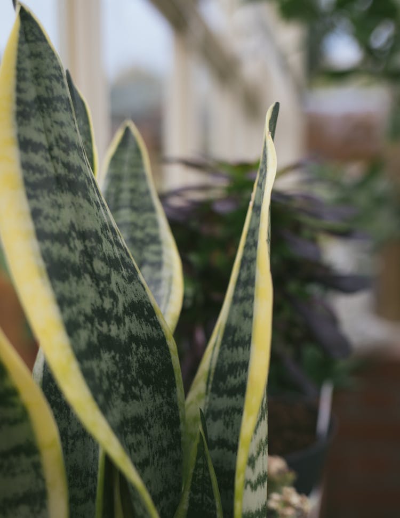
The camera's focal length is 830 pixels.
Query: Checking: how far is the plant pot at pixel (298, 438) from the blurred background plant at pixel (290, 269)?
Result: roughly 0.180 m
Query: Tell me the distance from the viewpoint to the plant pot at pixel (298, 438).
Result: roughly 0.883 m
